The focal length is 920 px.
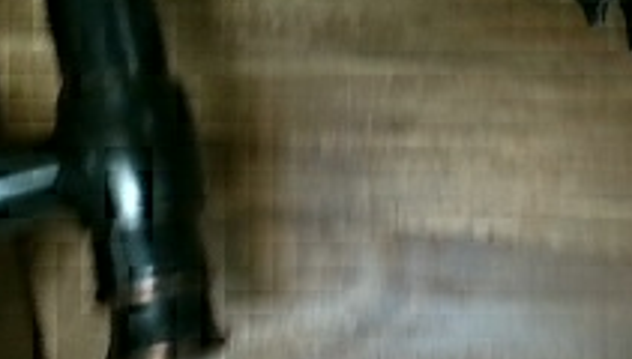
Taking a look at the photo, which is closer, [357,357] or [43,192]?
[43,192]

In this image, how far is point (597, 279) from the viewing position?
24.4 cm

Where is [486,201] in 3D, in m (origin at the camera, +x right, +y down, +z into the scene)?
(0.047, 0.006, 0.250)

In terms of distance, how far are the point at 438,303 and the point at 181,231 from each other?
0.282ft

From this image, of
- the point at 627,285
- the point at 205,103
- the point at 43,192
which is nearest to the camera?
the point at 43,192

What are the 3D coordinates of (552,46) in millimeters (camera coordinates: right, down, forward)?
(65, -37, 251)

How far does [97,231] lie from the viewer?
193 mm

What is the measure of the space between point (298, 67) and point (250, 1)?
0.075 feet

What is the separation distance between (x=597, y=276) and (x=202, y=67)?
0.124 meters

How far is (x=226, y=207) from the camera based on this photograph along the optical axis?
260 mm

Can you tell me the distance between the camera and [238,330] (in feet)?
0.840

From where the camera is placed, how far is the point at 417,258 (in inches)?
9.90

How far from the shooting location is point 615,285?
0.797 ft

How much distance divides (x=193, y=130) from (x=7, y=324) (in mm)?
82

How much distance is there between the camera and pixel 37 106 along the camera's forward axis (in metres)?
0.267

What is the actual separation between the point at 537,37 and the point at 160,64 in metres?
0.108

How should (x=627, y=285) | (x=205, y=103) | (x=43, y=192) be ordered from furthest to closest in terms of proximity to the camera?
(x=205, y=103) → (x=627, y=285) → (x=43, y=192)

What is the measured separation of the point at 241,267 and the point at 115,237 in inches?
2.76

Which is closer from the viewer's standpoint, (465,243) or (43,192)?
(43,192)

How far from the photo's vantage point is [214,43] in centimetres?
26.4

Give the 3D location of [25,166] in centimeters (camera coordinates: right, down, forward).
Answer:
(-5.7, -0.3, 19.4)

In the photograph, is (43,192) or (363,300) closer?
(43,192)

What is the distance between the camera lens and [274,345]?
0.835 feet
